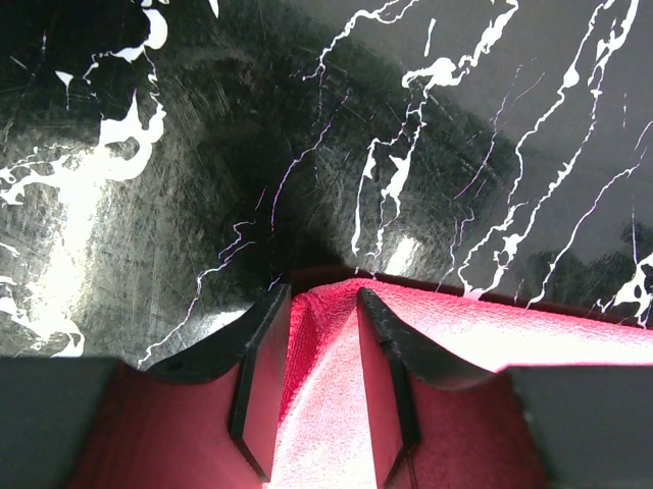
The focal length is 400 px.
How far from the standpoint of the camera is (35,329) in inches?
5.21

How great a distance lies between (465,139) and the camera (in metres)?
0.150

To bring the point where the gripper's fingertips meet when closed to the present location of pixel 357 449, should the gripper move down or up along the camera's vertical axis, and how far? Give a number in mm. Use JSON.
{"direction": "down", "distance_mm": 78}

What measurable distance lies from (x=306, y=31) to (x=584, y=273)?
170mm

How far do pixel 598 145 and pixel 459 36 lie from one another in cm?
8.3

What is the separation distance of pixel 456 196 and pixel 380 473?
10.3 cm

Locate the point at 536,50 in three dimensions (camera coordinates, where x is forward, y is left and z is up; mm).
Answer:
(145, -77, 73)

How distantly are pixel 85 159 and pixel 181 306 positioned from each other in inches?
2.26

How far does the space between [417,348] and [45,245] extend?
0.117 m

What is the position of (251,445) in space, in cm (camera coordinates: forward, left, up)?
(8.9, 1.7, -4.4)

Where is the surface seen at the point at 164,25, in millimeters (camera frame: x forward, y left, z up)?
(112, 47, 64)

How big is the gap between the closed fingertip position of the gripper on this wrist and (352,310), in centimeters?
1.6

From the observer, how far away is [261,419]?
0.106 m

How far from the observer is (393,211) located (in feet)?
0.502

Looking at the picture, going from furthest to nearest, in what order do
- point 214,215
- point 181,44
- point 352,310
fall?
1. point 352,310
2. point 214,215
3. point 181,44

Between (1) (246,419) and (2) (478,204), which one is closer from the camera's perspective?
(1) (246,419)

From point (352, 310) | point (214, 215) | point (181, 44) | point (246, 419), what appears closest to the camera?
point (246, 419)

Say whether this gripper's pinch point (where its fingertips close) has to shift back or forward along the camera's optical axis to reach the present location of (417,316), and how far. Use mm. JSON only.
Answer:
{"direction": "forward", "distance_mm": 18}

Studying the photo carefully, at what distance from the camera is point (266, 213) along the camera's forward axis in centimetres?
14.0

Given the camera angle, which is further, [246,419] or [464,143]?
[464,143]

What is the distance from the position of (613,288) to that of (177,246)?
21.1 cm

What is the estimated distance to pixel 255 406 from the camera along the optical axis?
95 mm

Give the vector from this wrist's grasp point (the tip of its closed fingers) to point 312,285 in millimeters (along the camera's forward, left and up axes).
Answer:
(6, 4, 5)

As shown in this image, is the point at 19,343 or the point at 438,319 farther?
the point at 438,319

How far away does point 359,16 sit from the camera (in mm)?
125

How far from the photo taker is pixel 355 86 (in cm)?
13.3

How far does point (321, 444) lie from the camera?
182mm
